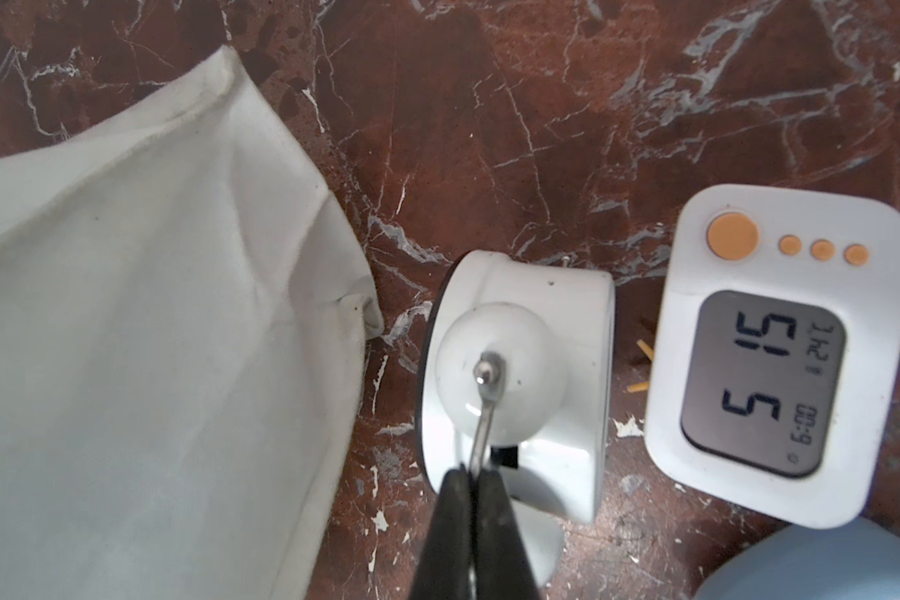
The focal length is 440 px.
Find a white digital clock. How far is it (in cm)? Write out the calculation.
Location: (772, 358)
Opposite edges: (746, 506), (808, 190)
Size in the image = sqrt((808 - 746)^2 + (506 - 190)^2) = 322 px
Physical size ≈ 10.0 cm
Distance from the camera = focal length * physical size / size in the image = 440 * 10.0 / 322 = 13.7 cm
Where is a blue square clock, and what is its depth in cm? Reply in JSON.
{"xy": [824, 581], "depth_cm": 14.3}
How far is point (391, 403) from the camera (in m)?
0.235
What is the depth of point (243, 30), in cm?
26.2
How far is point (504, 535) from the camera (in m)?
0.073
